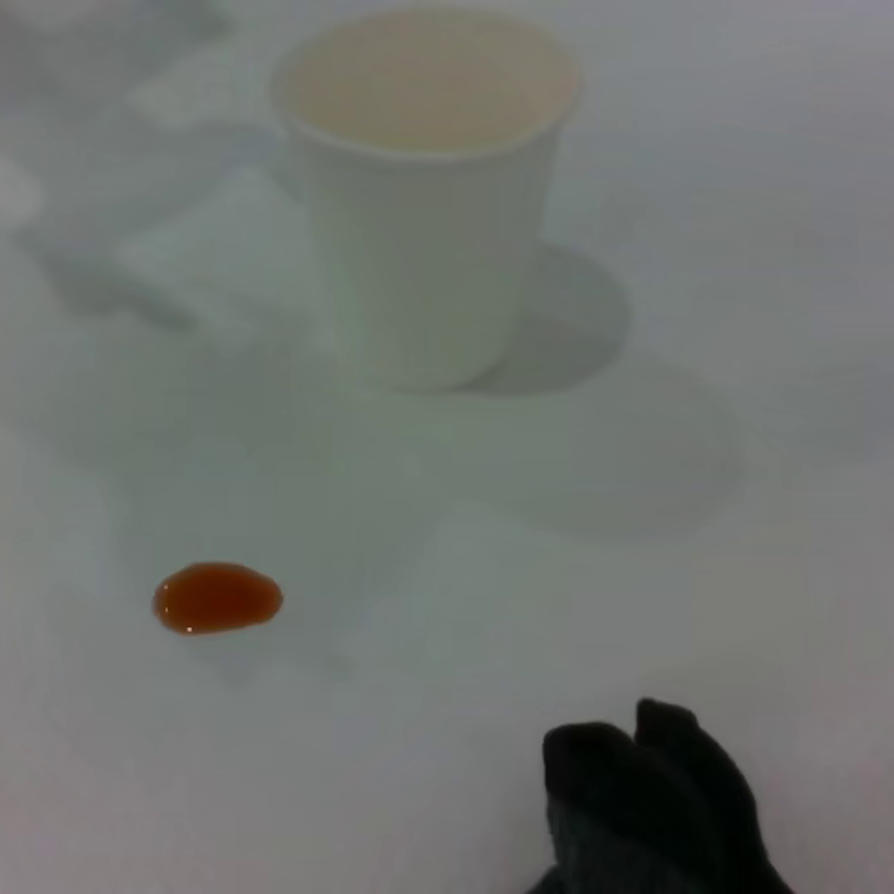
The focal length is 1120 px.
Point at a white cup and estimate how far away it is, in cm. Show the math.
Position in the image: (421, 112)
Edge pixels: (311, 225), (552, 167)
Size in pixels = √((552 − 311)² + (225 − 167)²) = 248 px
Physical size ≈ 6.3 cm
Distance from the camera = focal length × physical size ÷ size in pixels = 1120 × 6.3 ÷ 248 = 28.5 cm
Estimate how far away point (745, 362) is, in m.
0.339
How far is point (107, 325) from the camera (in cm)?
36.2
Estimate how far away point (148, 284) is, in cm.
37.5
